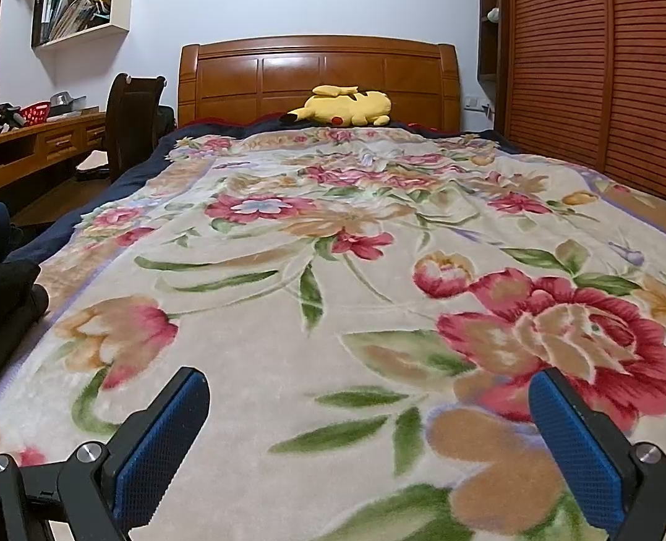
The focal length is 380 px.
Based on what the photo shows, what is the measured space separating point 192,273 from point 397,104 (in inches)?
60.22

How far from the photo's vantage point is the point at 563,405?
0.081 m

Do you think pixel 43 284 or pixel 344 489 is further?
pixel 43 284

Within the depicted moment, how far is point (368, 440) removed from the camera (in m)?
0.223

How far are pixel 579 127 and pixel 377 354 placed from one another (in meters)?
1.178

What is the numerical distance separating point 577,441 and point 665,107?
3.523ft

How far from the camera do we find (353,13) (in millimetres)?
1564

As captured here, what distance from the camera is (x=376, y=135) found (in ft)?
4.640

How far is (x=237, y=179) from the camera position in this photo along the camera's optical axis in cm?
84.6

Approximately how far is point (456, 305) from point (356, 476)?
221mm

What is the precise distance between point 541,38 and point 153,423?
5.300ft

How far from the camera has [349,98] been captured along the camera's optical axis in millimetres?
1515

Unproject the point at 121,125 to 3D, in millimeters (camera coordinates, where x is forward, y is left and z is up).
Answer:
(1027, 684, 454)

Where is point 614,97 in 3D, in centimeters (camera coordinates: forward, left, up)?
(81.7, -81.6, 51.3)

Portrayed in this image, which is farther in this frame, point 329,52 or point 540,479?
point 329,52

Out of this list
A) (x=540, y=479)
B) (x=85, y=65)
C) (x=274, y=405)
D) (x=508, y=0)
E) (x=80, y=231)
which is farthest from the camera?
(x=85, y=65)

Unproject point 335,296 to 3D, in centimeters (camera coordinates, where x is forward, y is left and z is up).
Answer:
(38.8, -0.2, -2.6)

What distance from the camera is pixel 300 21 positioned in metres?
1.562

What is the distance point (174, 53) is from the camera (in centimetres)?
155.3

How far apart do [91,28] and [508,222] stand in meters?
1.908

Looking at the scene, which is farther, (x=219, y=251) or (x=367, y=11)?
(x=367, y=11)

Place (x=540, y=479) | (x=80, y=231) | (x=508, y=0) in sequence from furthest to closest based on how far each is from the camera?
(x=508, y=0)
(x=80, y=231)
(x=540, y=479)

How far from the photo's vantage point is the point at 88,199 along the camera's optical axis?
1029 mm
